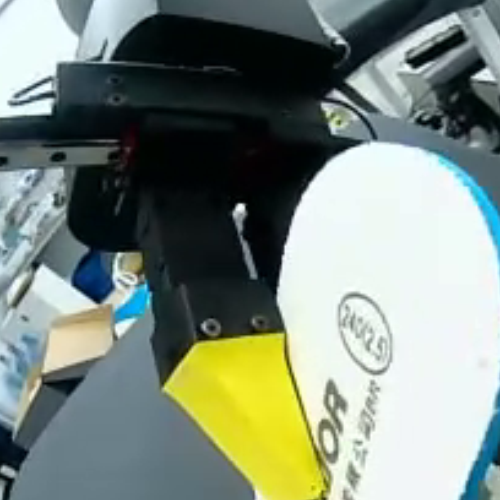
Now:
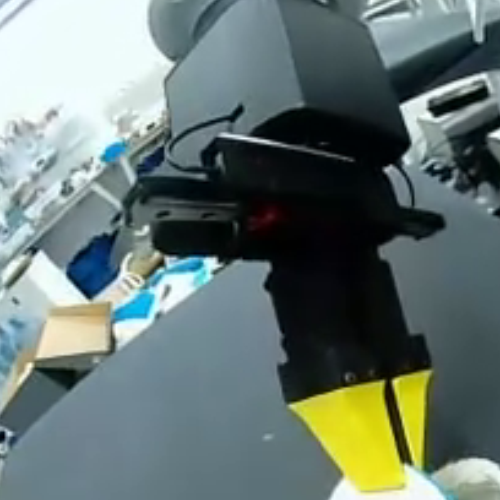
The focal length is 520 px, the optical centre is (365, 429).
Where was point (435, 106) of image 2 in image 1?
[413, 58]
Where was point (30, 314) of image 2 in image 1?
[40, 328]
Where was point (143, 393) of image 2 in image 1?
[128, 395]
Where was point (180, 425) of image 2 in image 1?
[162, 425]
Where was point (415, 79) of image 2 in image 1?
[382, 30]
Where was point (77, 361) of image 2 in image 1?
[80, 369]
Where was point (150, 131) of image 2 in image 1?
hidden
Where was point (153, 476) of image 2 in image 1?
[140, 485]
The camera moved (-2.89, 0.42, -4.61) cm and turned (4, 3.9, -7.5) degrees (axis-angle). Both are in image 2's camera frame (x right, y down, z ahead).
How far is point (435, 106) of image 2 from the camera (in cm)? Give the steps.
In image 1: (413, 58)
Lens distortion: too large to triangulate
Depth ≈ 181.6 cm
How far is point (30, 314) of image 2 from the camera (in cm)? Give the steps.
In image 1: (40, 328)
Lens distortion: too large to triangulate
Depth ≈ 292.6 cm
